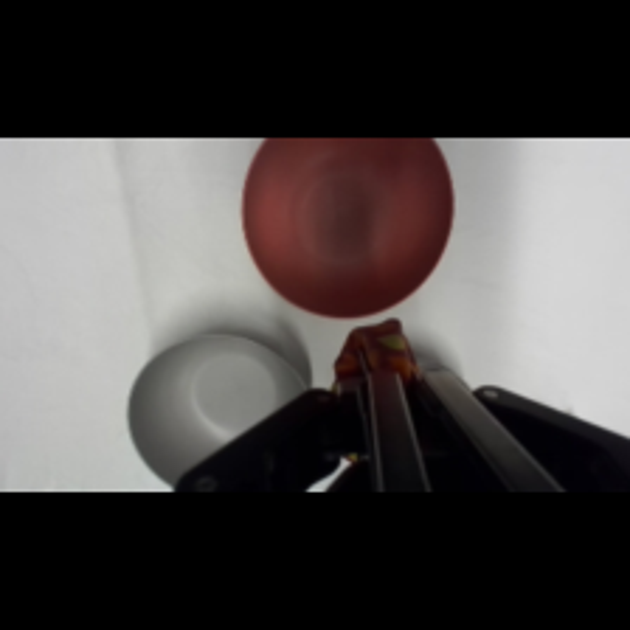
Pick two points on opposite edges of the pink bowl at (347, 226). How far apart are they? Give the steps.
Actual size: about 17.8 cm
Opposite edges: (243, 227), (451, 227)
Size in the image = 451 - 243 = 208 px
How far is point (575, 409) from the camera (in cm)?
39.0
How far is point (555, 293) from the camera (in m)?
0.361
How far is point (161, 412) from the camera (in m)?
0.352
